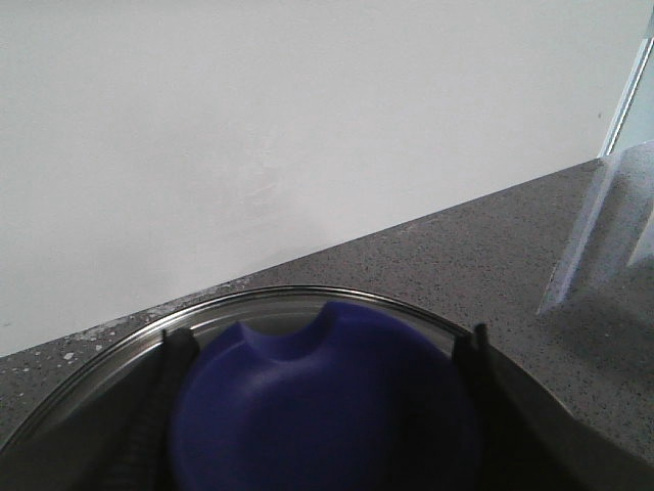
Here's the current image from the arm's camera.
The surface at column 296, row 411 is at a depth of 3.7 inches.
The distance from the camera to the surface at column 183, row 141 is 13.8 inches.
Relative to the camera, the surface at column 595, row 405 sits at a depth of 13.4 inches.
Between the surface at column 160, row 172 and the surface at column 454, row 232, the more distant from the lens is the surface at column 454, row 232.
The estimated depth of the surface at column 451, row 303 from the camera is 16.7 inches.
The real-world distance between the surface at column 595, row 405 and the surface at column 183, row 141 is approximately 13.1 inches.
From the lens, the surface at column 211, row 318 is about 6.5 inches away.
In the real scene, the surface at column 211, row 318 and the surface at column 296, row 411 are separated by 3.0 inches, point to point.
